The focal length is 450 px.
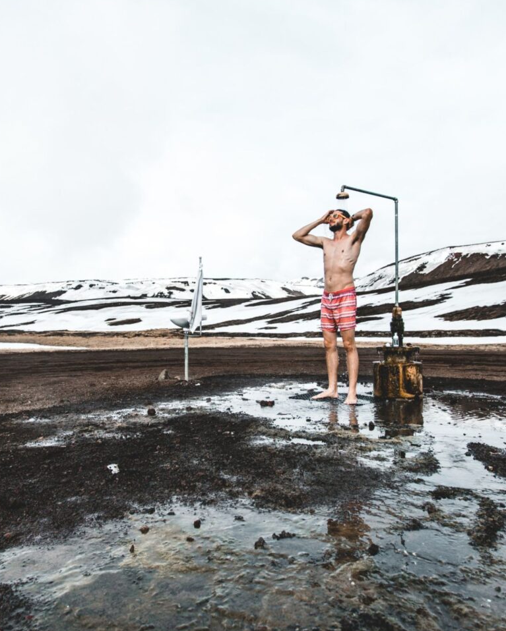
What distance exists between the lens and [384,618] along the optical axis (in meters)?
2.10

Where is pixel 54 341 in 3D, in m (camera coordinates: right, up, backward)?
(-20.34, -2.69, -46.40)

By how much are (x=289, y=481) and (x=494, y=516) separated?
1575 mm

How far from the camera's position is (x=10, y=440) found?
18.0 ft

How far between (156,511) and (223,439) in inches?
83.6

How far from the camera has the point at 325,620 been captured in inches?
82.2

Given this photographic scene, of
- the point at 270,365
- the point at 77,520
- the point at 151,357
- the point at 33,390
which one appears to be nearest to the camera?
the point at 77,520

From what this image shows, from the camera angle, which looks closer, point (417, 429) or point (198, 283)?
point (417, 429)

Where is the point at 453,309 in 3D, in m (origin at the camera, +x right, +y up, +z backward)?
(24.65, 0.74, -56.05)

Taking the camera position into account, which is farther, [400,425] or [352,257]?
[352,257]

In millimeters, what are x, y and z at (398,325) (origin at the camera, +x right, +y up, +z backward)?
(2711, -195, -8509)

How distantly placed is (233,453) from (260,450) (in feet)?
0.99

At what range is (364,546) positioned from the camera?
9.01 ft

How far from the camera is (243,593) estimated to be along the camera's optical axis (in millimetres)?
2309

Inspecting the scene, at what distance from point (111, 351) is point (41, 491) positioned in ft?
94.9

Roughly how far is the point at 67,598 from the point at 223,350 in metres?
29.2

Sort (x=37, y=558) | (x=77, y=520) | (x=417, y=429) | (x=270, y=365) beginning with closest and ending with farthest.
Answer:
(x=37, y=558) < (x=77, y=520) < (x=417, y=429) < (x=270, y=365)

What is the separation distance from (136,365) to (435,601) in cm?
1807

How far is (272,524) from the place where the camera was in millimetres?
3105

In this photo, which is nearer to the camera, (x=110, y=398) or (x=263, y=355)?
(x=110, y=398)

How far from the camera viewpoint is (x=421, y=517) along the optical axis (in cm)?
316

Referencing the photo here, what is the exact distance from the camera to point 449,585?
2.34 metres

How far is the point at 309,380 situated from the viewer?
12053 mm
